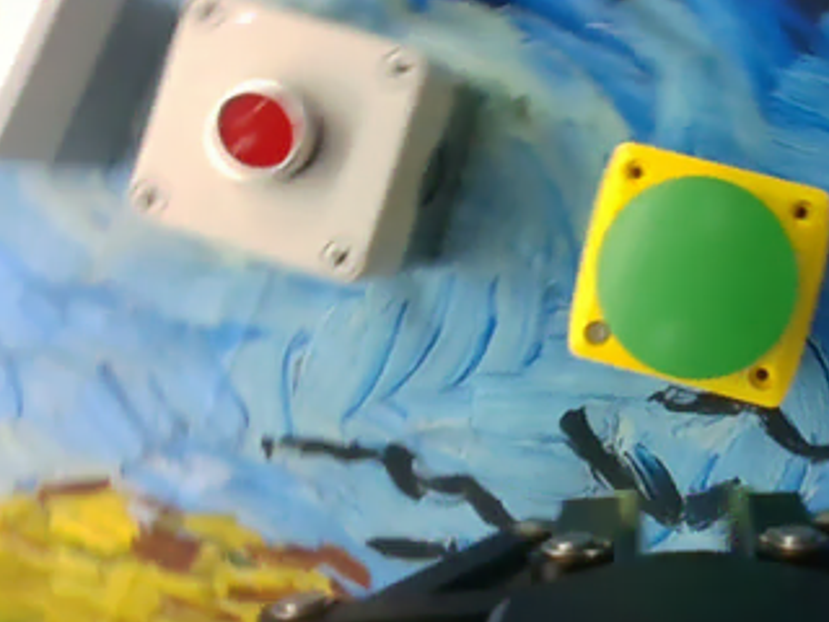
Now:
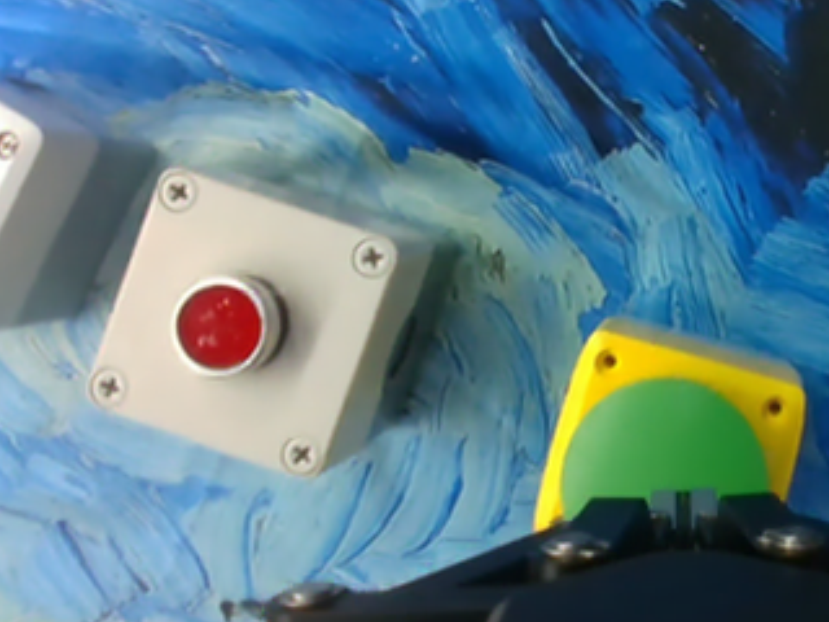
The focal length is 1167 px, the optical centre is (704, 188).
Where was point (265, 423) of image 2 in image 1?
[304, 229]
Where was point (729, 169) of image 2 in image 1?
[746, 9]
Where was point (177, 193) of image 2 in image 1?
[209, 9]
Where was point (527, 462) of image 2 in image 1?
[558, 298]
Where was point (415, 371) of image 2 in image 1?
[446, 214]
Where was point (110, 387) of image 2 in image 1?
[149, 199]
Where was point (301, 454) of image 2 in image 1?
[341, 257]
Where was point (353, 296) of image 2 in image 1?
[384, 104]
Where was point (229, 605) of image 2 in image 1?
[269, 442]
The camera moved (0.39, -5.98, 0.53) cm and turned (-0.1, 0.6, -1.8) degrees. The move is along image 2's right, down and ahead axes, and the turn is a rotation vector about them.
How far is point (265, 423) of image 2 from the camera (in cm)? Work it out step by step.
Match in image 1: (304, 229)
Lens distortion: small
Corrected for the turn = (304, 229) rotated by (0.1, -0.6, 1.8) degrees = (289, 214)
Shift in y = 214 - 423 = -209 px
Pixels from centre = 214 - 188 = 26 px
Depth = (focal length * move down - pixels from centre * move ahead) / shift = (1167 * (-5.98) - 26 * 0.53) / (-209) = (-6978.66 - 13.78) / (-209) = -6992.44 / (-209) = 33.5 cm
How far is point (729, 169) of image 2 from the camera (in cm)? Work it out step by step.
Match in image 1: (746, 9)
Lens distortion: small
Corrected for the turn = (746, 9) rotated by (0.1, -0.6, 1.8) degrees = (739, 8)
Shift in y = 8 - 169 = -161 px
Pixels from centre = 8 - 188 = -180 px
Depth = (focal length * move down - pixels from centre * move ahead) / shift = (1167 * (-5.98) - (-180) * 0.53) / (-161) = (-6978.66 - (-95.4)) / (-161) = -6883.26 / (-161) = 42.8 cm
